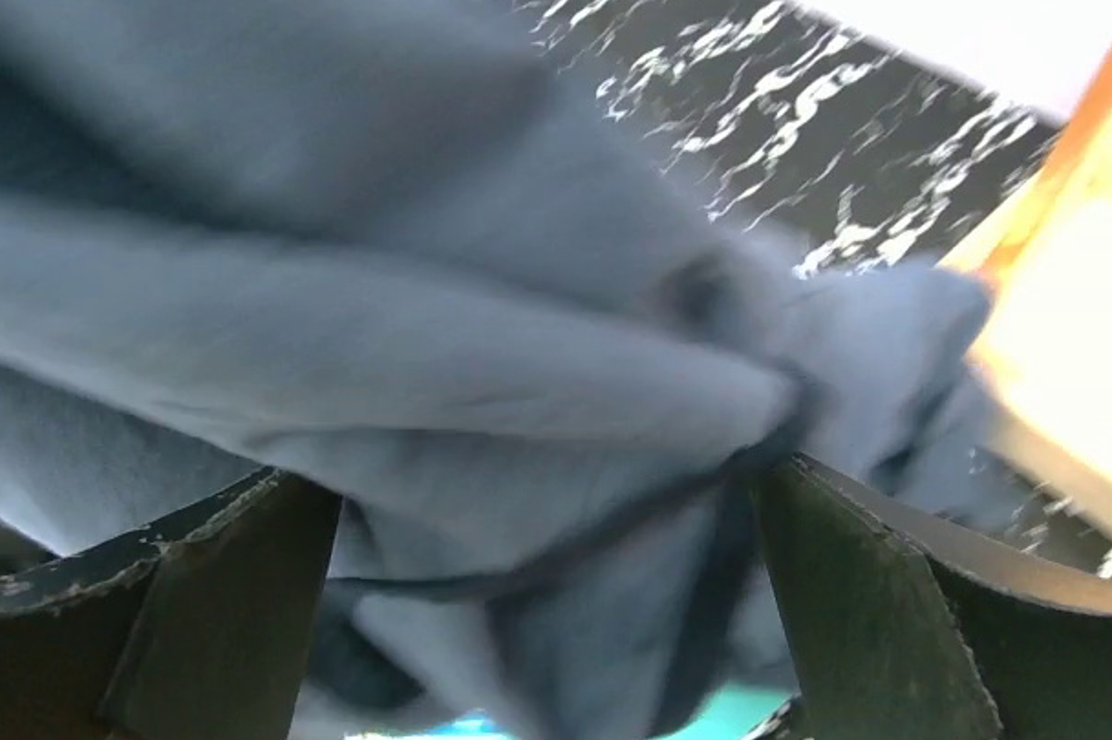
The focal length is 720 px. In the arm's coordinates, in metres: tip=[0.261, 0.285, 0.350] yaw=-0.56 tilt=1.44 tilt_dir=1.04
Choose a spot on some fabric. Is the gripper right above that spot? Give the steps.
Fabric: at (293, 220)
Spot straight below the gripper: (645, 691)
Gap right in the picture ≈ -0.028 m
Gap up in the picture ≈ 0.015 m
Picture right, in the arm's axes = (cos(yaw), sin(yaw)) = (cos(-0.56), sin(-0.56)) = (0.847, -0.531)
Picture up, in the arm's axes = (-sin(yaw), cos(yaw)) = (0.531, 0.847)
Move = gap right · picture right + gap up · picture up = -0.028 · (0.847, -0.531) + 0.015 · (0.531, 0.847) = (-0.016, 0.028) m
Target = tip + move = (0.261, 0.285) + (-0.016, 0.028) = (0.245, 0.313) m
Distance to move = √((-0.016)² + 0.028²) = 0.032 m
Lined up (within 0.02 m)? 0.032 ≥ 0.02, so no
